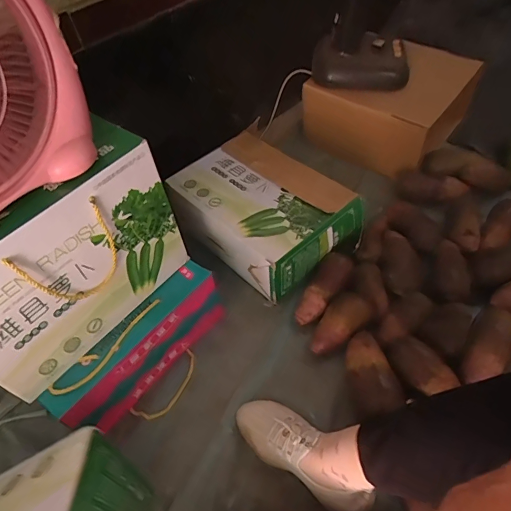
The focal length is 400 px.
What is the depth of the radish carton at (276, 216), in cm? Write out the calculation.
Opposite edges: (165, 181), (361, 229)
True span ~ 46.3 cm
Apparent span = sqrt((361 - 165)**2 + (229 - 181)**2) = 202 px
Depth = focal length * true span / apparent span = 400 * 46.3 / 202 = 91.7 cm
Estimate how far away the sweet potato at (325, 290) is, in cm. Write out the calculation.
Opposite edges: (345, 254), (300, 324)
True span ~ 17.1 cm
Apparent span = sqrt((345 - 300)**2 + (324 - 254)**2) = 83 px
Depth = focal length * true span / apparent span = 400 * 17.1 / 83 = 82.4 cm
